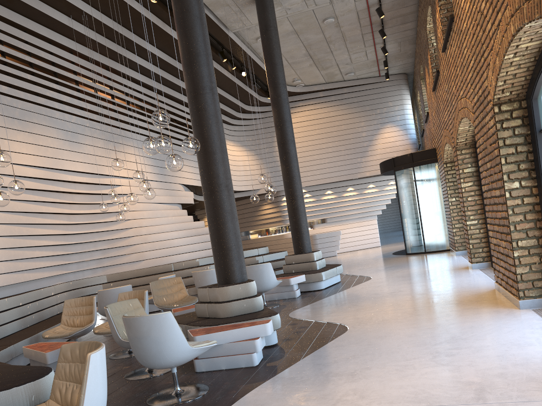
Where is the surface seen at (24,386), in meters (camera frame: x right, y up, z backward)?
(-1.55, -1.15, -2.94)

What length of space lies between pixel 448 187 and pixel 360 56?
5809 mm

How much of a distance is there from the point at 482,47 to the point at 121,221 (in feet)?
20.7

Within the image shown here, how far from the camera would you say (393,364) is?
394 cm

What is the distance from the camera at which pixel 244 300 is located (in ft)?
18.2

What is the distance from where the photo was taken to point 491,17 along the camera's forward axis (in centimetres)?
489

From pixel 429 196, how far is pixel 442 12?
5.64m

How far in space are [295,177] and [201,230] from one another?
3038mm

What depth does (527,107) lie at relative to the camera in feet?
17.2

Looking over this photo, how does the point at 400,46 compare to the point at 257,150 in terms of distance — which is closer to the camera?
the point at 400,46

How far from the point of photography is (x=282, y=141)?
10156 mm

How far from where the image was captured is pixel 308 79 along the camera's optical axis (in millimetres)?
17085

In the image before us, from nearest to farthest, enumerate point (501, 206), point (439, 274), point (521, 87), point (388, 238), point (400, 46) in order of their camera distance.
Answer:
point (521, 87)
point (501, 206)
point (439, 274)
point (400, 46)
point (388, 238)

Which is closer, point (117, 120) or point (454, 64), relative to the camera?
point (454, 64)

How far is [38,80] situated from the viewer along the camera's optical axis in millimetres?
8371

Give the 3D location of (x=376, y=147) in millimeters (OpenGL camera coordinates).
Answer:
(3802, 1968, -18030)

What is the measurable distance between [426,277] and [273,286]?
9.35ft

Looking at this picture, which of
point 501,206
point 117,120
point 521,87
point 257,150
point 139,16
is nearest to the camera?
point 521,87

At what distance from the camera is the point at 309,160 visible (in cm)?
1810

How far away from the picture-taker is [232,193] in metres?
5.91

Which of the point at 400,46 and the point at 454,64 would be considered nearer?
the point at 454,64

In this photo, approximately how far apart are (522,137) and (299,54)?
1007 cm

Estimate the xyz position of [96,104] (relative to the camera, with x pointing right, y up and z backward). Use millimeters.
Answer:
(-3511, 1963, -10036)
